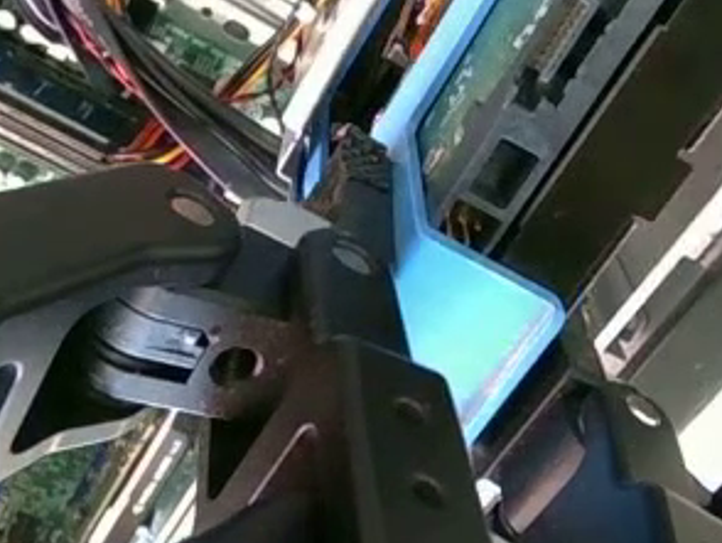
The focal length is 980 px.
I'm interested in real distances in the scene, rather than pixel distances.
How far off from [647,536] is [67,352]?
62 millimetres

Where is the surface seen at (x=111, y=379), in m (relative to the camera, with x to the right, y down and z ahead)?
(-0.027, 0.012, 0.105)

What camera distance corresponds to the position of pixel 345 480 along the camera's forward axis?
0.257 ft

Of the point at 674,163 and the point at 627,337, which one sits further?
the point at 627,337

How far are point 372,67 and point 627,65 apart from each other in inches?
2.86

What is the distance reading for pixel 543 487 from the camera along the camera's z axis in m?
0.122

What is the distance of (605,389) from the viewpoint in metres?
0.127

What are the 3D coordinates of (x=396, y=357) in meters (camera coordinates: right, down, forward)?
(0.003, 0.008, 0.095)

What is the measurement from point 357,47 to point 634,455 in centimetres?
11.2

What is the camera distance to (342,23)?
0.197 m

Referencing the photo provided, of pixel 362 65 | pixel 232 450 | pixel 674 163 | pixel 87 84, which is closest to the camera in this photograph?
pixel 232 450

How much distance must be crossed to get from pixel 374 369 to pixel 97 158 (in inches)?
10.29

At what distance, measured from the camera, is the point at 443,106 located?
161 millimetres

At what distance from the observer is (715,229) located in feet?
0.632

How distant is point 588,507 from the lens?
0.109 meters

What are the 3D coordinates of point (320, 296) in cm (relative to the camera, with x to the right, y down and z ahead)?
(-0.4, 0.3, 10.8)

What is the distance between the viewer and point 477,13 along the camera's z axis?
0.155 metres

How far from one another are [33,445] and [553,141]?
8.3cm

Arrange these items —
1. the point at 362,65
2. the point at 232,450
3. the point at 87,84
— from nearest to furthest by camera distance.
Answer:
the point at 232,450, the point at 362,65, the point at 87,84

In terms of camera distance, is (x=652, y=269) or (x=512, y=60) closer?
(x=512, y=60)

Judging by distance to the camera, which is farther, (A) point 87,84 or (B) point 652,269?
(A) point 87,84

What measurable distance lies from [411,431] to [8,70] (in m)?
0.269

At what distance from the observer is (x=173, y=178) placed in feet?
0.379
